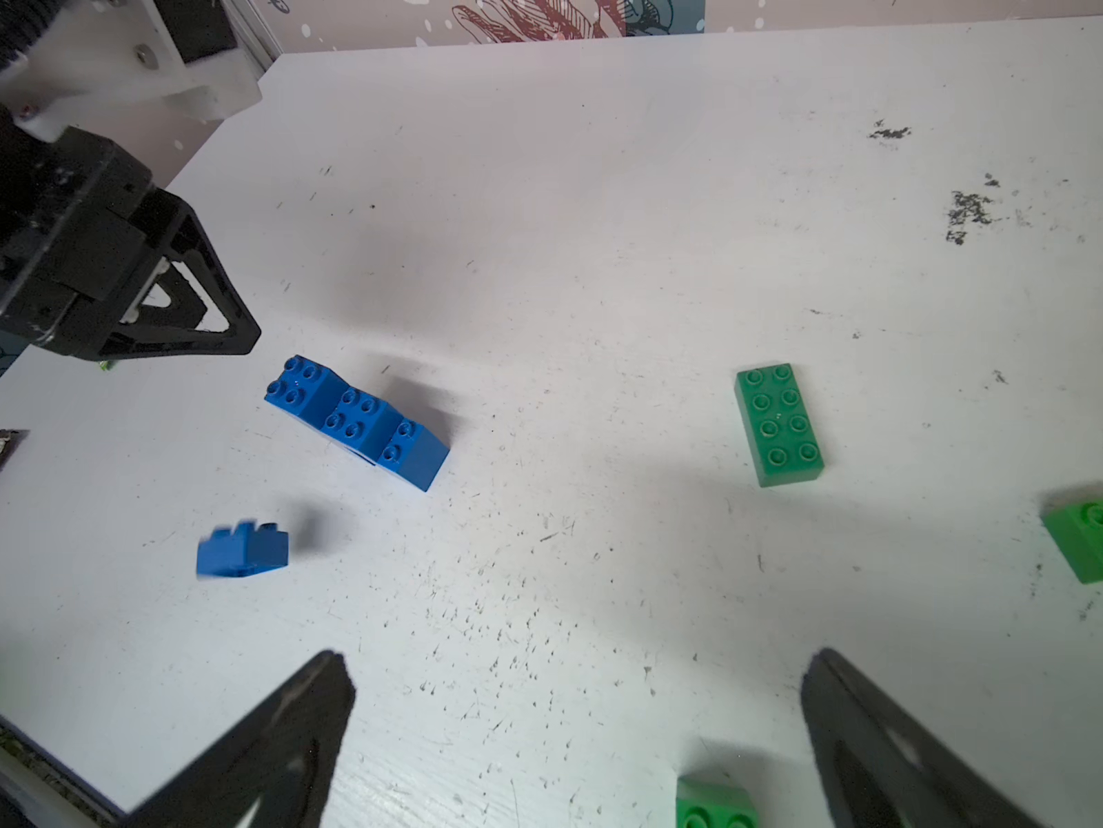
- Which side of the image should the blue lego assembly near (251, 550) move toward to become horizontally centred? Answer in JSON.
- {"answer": "right"}
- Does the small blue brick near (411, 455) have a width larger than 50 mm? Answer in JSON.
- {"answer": false}
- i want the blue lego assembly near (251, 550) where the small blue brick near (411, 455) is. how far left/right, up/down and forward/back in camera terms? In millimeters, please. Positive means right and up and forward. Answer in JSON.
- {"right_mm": 82, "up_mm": 47, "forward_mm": 28}
